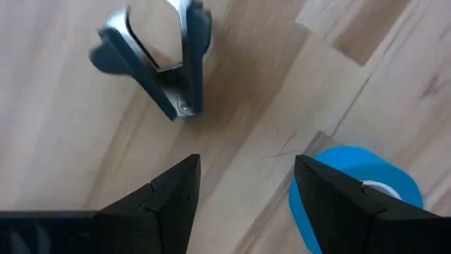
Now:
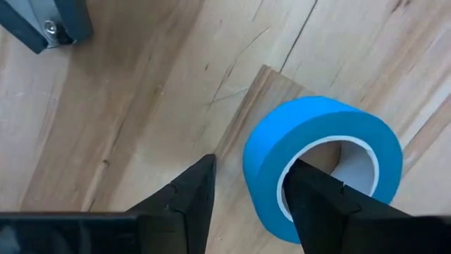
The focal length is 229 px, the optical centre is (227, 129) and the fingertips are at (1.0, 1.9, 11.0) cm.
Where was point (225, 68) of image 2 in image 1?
[291, 131]
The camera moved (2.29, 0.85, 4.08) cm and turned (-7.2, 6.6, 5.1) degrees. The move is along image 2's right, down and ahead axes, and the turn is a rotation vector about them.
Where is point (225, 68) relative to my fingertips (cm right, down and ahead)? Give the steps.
In image 1: (291, 131)
Lens distortion: small
Without the rotation = (291, 131) rotated by (7.2, -6.6, -5.1) degrees = (262, 98)
Disparity in x = 262 - 225 = 37 px
Pixels from centre = 262 - 227 = 35 px
Depth = (focal length × move right - pixels from centre × move ahead) / disparity = (229 × 2.29 - 35 × 4.08) / 37 = (524.41 - 142.8) / 37 = 381.61 / 37 = 10.3 cm
Right of the camera = (x - centre x) × depth / focal length = (225 - 227) × 10.3 / 229 = -0.1 cm
Down from the camera = (y - centre y) × depth / focal length = (68 - 129) × 10.3 / 229 = -2.7 cm
Offset = (right, down, depth) - fingertips = (-0.1, -2.7, 10.3) - (1.0, 1.9, 11.0) = (-1.1, -4.6, -0.7) cm
Between the fingers? no
